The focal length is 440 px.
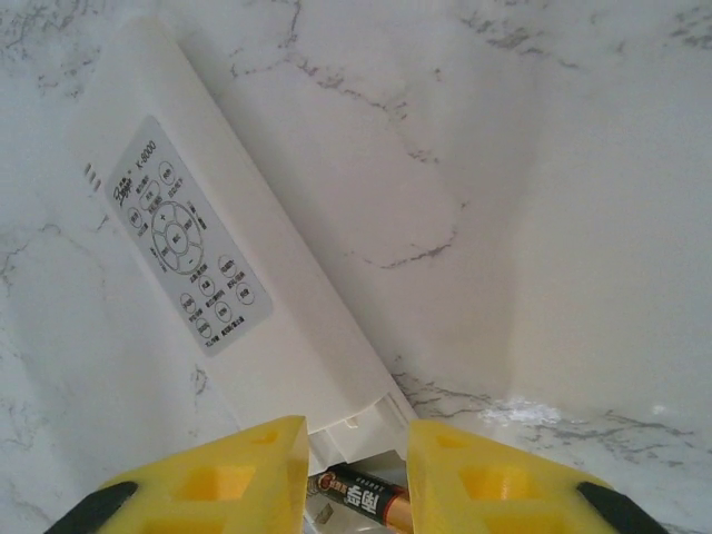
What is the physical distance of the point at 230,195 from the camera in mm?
111

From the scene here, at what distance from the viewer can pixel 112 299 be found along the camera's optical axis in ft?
0.59

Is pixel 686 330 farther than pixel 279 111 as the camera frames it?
No

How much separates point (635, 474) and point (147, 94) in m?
0.15

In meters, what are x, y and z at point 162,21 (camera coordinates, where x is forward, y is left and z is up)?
(0.125, 0.056, 0.072)

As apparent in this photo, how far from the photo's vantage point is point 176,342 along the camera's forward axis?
0.17 m

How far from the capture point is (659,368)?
0.284 ft

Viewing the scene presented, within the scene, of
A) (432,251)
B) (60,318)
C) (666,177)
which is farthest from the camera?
(60,318)

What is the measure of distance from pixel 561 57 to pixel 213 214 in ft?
0.28

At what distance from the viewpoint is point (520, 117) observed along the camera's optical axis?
8.6 centimetres

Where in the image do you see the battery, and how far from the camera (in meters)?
(362,495), 0.115 meters

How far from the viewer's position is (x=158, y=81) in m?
0.11

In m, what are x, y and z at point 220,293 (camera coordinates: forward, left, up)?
(0.118, 0.036, -0.006)

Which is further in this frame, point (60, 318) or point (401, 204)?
point (60, 318)

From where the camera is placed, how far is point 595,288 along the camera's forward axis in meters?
0.09

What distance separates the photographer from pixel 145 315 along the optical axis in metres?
0.17

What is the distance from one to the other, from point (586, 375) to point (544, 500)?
0.04 m

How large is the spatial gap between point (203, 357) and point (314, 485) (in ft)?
0.17
